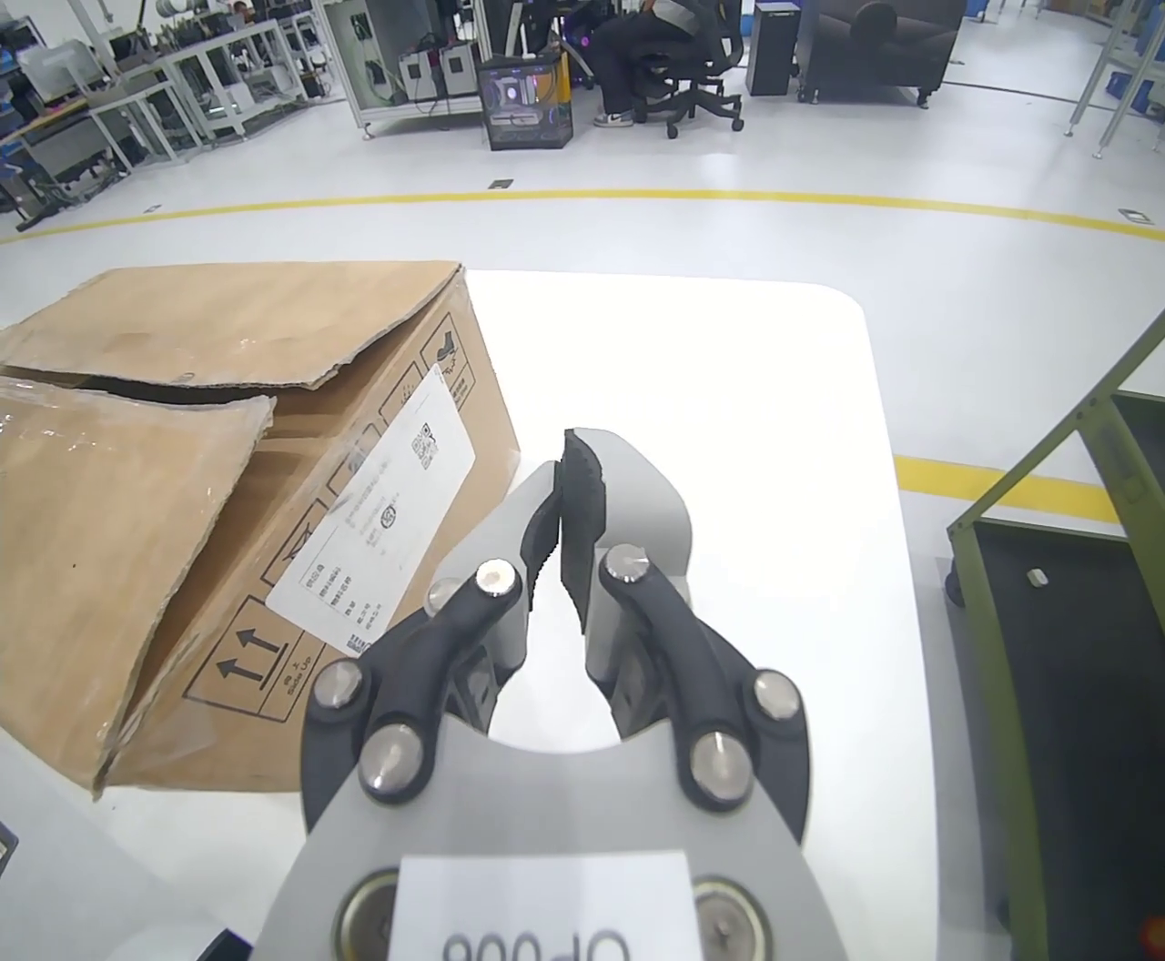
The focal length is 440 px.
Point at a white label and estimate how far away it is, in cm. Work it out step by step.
Pixel: (373, 528)
Opposite edges: (311, 633), (462, 422)
Size in the image = sqrt((462 - 311)^2 + (633 - 422)^2) = 259 px
Physical size: about 12.5 cm
Depth = focal length * physical size / size in the image = 440 * 12.5 / 259 = 21.2 cm
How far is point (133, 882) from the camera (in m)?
0.210
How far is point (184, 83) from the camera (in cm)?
331.9
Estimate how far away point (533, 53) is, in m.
2.366
